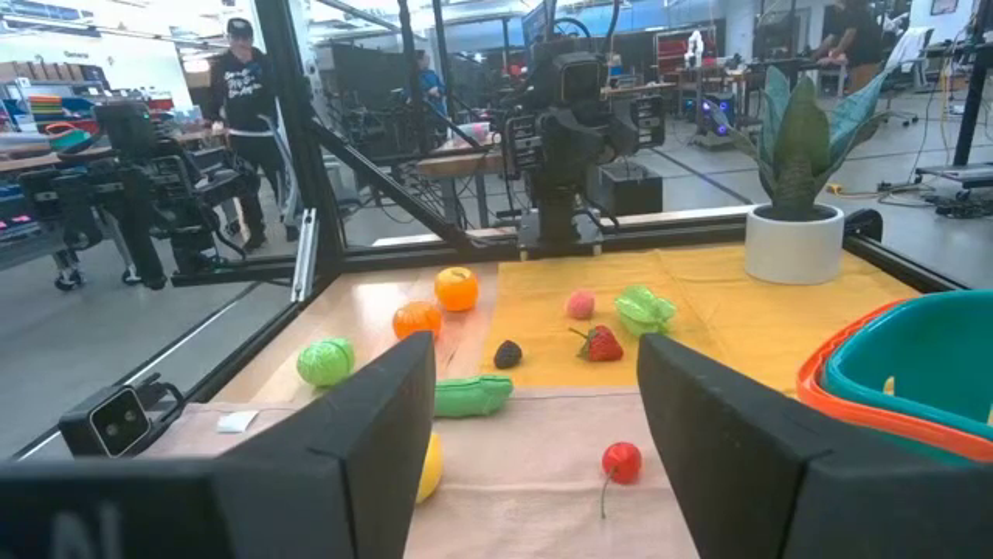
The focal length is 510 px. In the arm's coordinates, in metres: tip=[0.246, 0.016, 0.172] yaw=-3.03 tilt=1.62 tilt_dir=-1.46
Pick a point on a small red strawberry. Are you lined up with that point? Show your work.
Small red strawberry: pixel (601, 348)
Going straight down, the gripper lands: below the picture
Offset right in the picture ~ 0.067 m
Offset up in the picture ~ 0.320 m
Picture right, in the arm's axes = (cos(yaw), sin(yaw)) = (cos(-3.03), sin(-3.03)) = (-0.994, -0.111)
Picture up, in the arm's axes = (-sin(yaw), cos(yaw)) = (0.111, -0.994)
Move = offset right * picture right + offset up * picture up = 0.067 * (-0.994, -0.111) + 0.320 * (0.111, -0.994) = (-0.031, -0.326) m
New position = tip + move = (0.246, 0.016) + (-0.031, -0.326) = (0.215, -0.310) m
Length of the move = sqrt((-0.031)**2 + (-0.326)**2) = 0.327 m
Lined up (within 0.02 m)? 0.327 >= 0.02, so no
